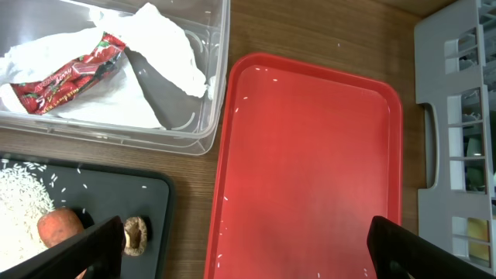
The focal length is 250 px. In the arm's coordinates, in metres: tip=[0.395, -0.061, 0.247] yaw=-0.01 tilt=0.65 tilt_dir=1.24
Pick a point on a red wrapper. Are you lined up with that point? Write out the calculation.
Red wrapper: pixel (45, 94)
Where the gripper would land, going straight down: (202, 193)
Error right in the image: about -0.180 m
Error up in the image: about 0.111 m
Image right, in the arm's axes = (cos(yaw), sin(yaw)) = (cos(-0.01), sin(-0.01)) = (1.000, -0.010)
Image up, in the arm's axes = (-sin(yaw), cos(yaw)) = (0.010, 1.000)
Move = error right * image right + error up * image up = -0.180 * (1.000, -0.010) + 0.111 * (0.010, 1.000) = (-0.179, 0.113) m
Goal = tip + move = (0.395, -0.061) + (-0.179, 0.113) = (0.216, 0.052) m
Length of the move = sqrt((-0.179)^2 + 0.113^2) = 0.212 m
Lined up (within 0.02 m)? 0.212 >= 0.02, so no
